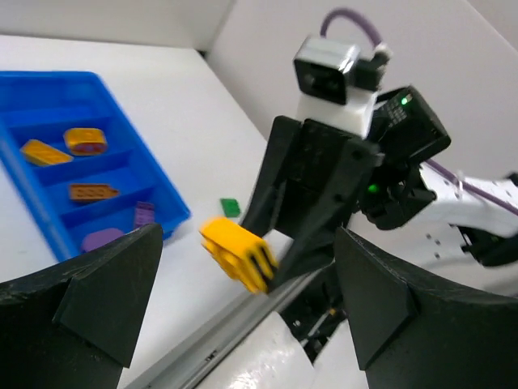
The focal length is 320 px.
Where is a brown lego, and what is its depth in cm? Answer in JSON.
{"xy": [82, 192], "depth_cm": 52.0}
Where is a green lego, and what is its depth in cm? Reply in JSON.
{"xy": [231, 206], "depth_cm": 70.9}
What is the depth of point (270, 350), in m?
0.584
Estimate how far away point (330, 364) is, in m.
0.649
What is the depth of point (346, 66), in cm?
21.1
